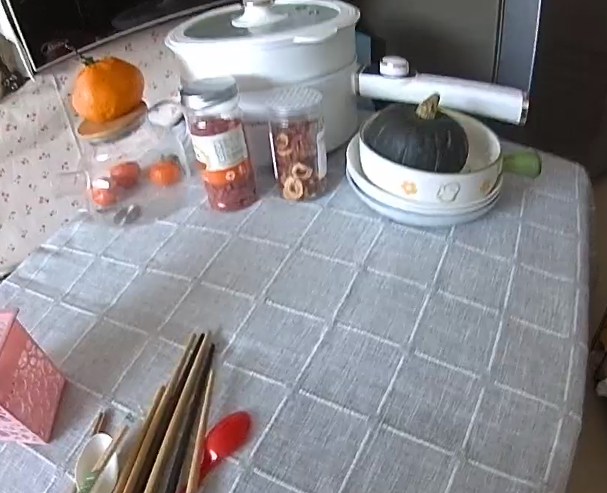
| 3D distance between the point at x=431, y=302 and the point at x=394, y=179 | 5 in. |
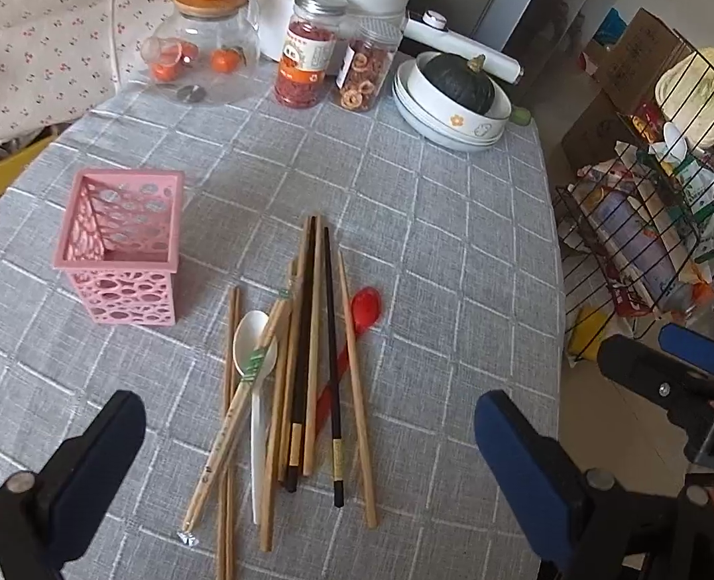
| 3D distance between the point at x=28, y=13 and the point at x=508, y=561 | 33 in. |
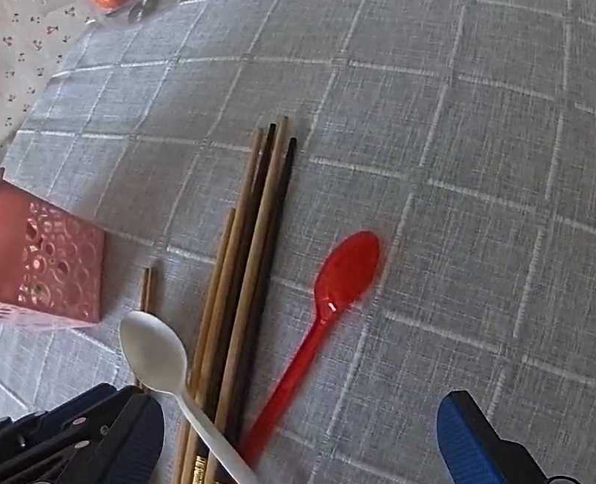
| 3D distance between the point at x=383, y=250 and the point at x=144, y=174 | 7 in. |
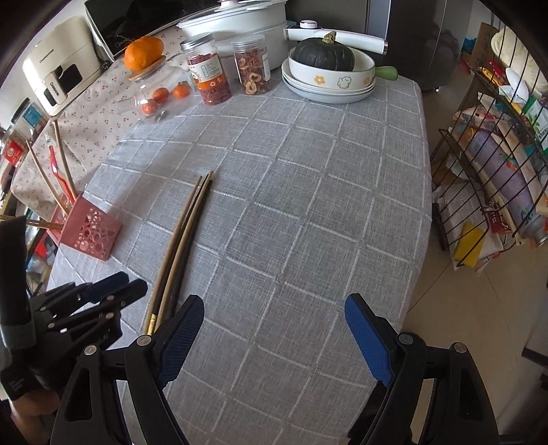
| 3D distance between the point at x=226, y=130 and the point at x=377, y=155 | 9 in. |
